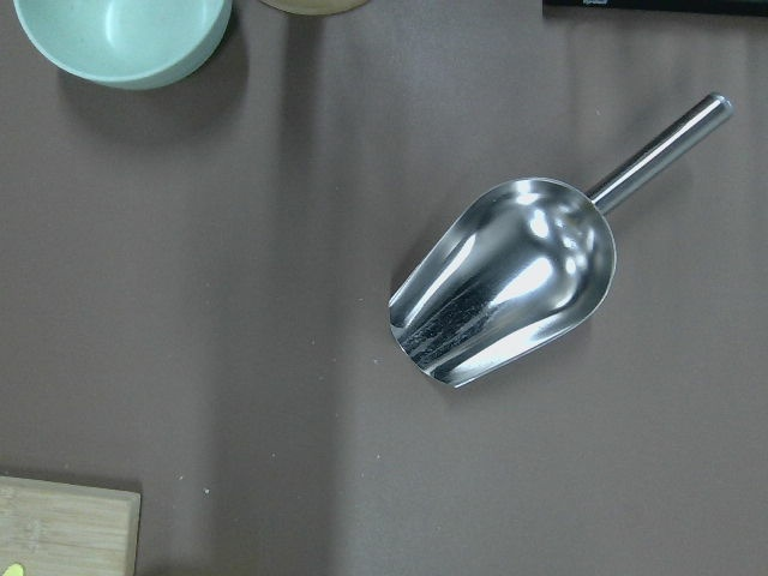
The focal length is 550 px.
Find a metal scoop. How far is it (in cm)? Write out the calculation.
Position in the image: (521, 269)
Opposite edges: (520, 180), (612, 272)
Size in the image = √((612 − 520)² + (272 − 180)²) = 130 px
Real size ≈ 7.8 cm
Depth = focal length × real size / size in the image = 550 × 7.8 / 130 = 33.0 cm
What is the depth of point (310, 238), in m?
0.380
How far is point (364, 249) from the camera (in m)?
0.379
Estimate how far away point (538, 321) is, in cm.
34.3
